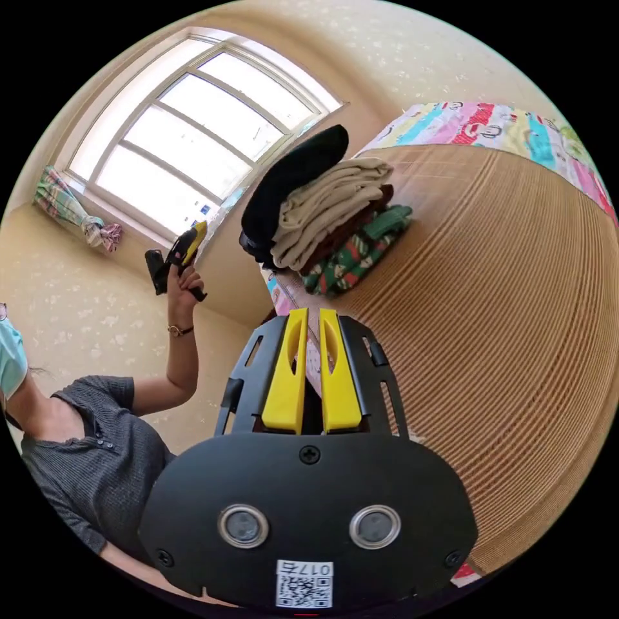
Check whether pixel (244, 276) lies at a greater depth than pixel (396, 342).
A: No B: Yes
Answer:
B
Pixel (433, 400) is how far from the camera?
A: 1566 millimetres B: 186 millimetres C: 378 millimetres D: 769 millimetres
Answer:
B
What distance separates pixel (396, 342) from pixel (287, 392)?
A: 987 millimetres B: 2023 millimetres C: 235 millimetres D: 481 millimetres
Answer:
C
depth of pixel (343, 270)
A: 212 millimetres B: 132 millimetres C: 339 millimetres
Answer:
C
Could you estimate how far pixel (287, 392) is from the camera?
A: 37 millimetres B: 128 millimetres C: 69 millimetres
Answer:
C
